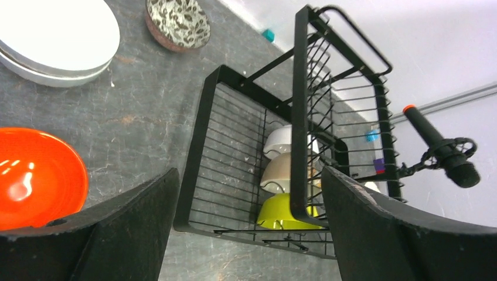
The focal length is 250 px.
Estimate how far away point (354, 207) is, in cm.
10.0
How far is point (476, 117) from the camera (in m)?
0.777
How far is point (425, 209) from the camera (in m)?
0.784
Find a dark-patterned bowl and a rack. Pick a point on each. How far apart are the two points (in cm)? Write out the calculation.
Dark-patterned bowl: at (176, 20), depth ≈ 46.8 cm
Rack: at (240, 113), depth ≈ 53.1 cm
Gap in the image plane ≈ 20.4 cm
Depth gap = 53.1 - 46.8 = 6.3 cm
Total distance = sqrt(gap in the image plane^2 + depth gap^2) = sqrt(20.4^2 + 6.3^2) = 21.4 cm
